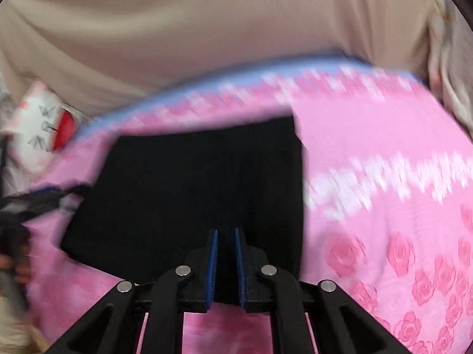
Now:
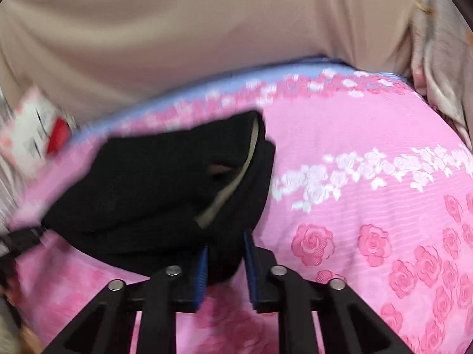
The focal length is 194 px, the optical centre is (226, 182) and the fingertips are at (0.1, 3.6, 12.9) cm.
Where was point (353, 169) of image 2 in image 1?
[381, 177]
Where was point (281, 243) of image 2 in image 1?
[316, 252]
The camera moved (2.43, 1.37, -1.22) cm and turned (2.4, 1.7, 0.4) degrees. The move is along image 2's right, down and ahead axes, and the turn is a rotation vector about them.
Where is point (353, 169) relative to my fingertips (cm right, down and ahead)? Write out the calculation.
Match in image 1: (381, 177)
Lens distortion: too large to triangulate
Depth ≈ 18.1 cm
Right of the camera ≈ 14.0 cm
Down from the camera ≈ -1.5 cm
Offset = (right, down, depth) − fingertips = (14.0, -1.5, 18.1) − (0.1, 3.6, 12.9) = (13.9, -5.1, 5.2) cm
Between the fingers? no
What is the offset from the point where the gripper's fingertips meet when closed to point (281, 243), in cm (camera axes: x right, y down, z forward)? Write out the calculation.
Match in image 1: (316, 252)
Lens distortion: too large to triangulate
Depth ≈ 15.1 cm
Right of the camera ≈ 4.6 cm
Down from the camera ≈ 5.0 cm
Offset = (right, down, depth) − fingertips = (4.6, 5.0, 15.1) − (0.1, 3.6, 12.9) = (4.5, 1.4, 2.2) cm
Between the fingers? no
